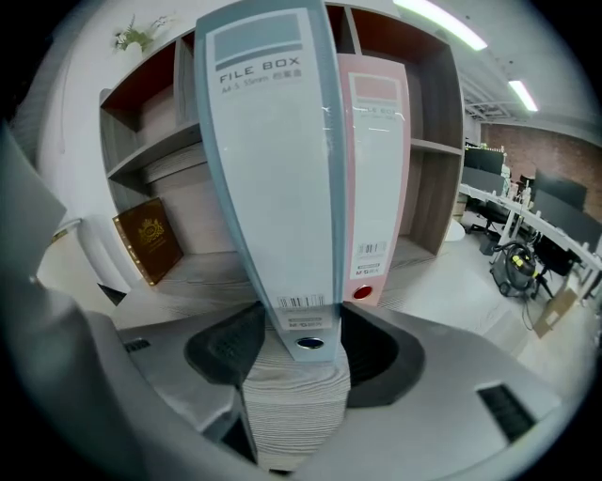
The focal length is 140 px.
* **more distant of the spot at (x=379, y=116) / the spot at (x=210, y=284):** the spot at (x=210, y=284)
* **point-to-point distance the spot at (x=210, y=284)–the spot at (x=396, y=248):** 520 millimeters
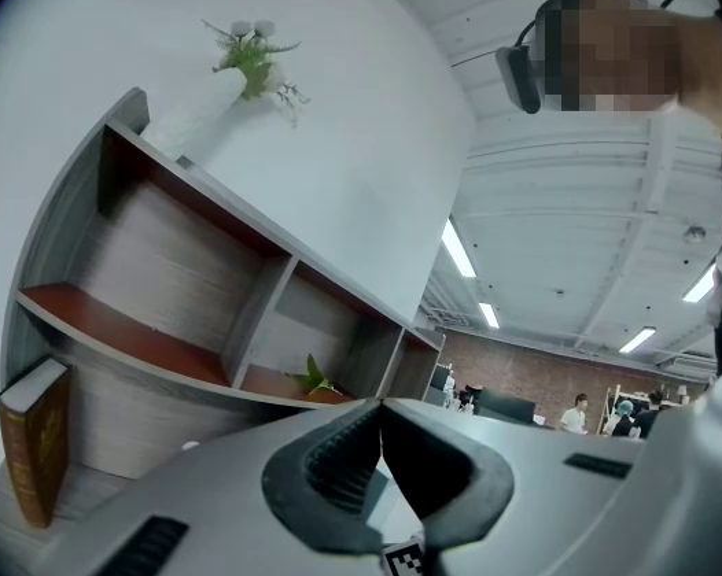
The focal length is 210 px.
* **more distant of the spot at (x=461, y=229) / the spot at (x=357, y=242):** the spot at (x=461, y=229)
* **point-to-point distance the spot at (x=461, y=229)–the spot at (x=556, y=198):** 1153 millimeters
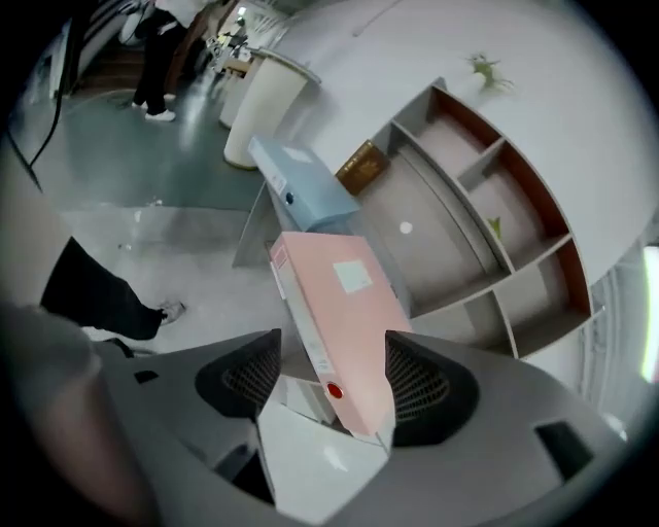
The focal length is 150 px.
* **more distant of the spot at (x=262, y=365) / the spot at (x=266, y=281):** the spot at (x=266, y=281)
* **point-to-point distance the spot at (x=320, y=400)–the spot at (x=311, y=137):** 1418 millimeters
